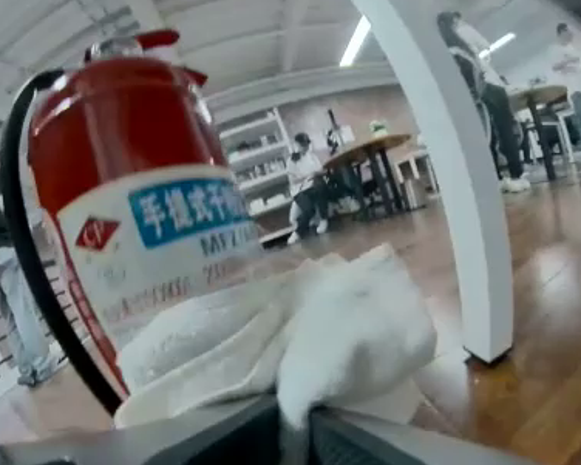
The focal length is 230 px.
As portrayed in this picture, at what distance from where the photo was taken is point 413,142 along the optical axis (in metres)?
4.03

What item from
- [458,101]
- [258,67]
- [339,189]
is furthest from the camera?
[258,67]

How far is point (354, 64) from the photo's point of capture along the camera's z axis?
3.62 metres

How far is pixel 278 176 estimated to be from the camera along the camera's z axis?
332.5cm

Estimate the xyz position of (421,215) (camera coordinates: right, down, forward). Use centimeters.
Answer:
(96.5, -15.3, 162.4)

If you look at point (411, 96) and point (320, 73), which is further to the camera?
point (320, 73)

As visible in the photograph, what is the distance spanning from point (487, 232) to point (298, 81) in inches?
166.28

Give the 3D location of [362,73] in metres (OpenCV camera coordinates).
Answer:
(1.257, -2.944, 3.913)

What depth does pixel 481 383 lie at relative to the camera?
21.9cm

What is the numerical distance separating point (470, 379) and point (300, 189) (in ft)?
8.81

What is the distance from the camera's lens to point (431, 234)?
1.01 metres

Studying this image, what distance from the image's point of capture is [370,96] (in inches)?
157.34

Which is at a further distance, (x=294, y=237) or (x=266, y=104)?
(x=266, y=104)

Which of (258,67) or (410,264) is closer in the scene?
(410,264)

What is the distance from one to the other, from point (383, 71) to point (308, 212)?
11.453 ft

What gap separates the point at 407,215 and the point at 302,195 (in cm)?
124.4

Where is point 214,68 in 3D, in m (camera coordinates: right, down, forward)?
(-1.104, -2.432, 3.141)

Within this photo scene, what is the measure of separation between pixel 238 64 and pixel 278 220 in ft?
8.06

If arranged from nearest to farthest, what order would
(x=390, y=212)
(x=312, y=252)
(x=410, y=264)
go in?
1. (x=410, y=264)
2. (x=312, y=252)
3. (x=390, y=212)

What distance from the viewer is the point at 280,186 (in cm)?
371.9

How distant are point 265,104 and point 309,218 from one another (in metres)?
2.32

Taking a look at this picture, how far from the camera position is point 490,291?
0.23 meters

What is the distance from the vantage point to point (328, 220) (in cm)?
272.2
